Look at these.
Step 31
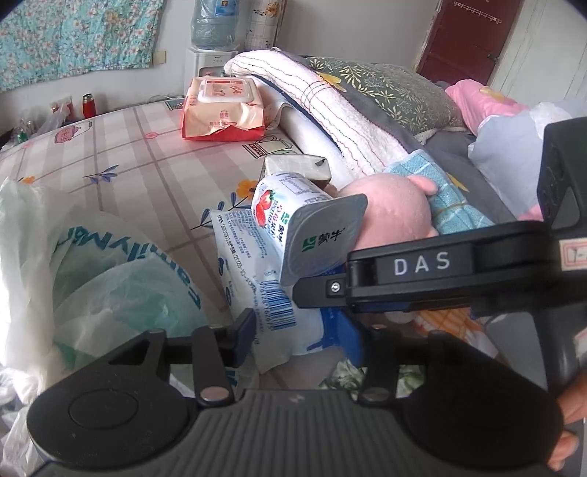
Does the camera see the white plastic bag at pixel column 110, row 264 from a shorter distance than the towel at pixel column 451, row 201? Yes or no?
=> yes
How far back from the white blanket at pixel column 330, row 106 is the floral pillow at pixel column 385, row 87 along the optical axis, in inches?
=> 2.7
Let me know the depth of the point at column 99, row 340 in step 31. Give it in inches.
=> 3.7
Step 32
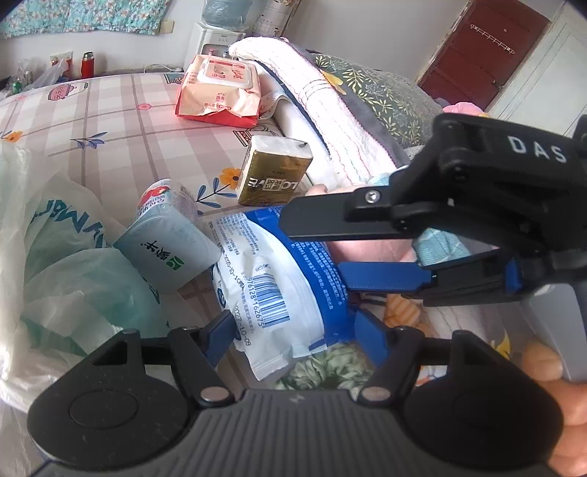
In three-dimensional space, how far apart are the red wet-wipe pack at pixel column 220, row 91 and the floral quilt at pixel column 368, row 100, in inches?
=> 9.4
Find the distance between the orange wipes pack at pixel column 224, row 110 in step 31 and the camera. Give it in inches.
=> 12.1
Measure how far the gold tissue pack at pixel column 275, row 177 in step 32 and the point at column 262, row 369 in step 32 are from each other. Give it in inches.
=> 6.2
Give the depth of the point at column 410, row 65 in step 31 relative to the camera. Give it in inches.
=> 86.8
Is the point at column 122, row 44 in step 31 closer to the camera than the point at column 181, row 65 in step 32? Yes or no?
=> yes
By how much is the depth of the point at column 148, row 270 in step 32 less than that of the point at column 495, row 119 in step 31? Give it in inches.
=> 6.2
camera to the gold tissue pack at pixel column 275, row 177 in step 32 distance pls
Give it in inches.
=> 9.2
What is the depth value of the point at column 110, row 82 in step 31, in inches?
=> 45.5
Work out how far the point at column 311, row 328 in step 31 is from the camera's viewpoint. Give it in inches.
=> 6.3
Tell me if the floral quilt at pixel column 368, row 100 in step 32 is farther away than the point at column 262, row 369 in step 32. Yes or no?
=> yes
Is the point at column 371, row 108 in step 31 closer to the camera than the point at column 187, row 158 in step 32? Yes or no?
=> no
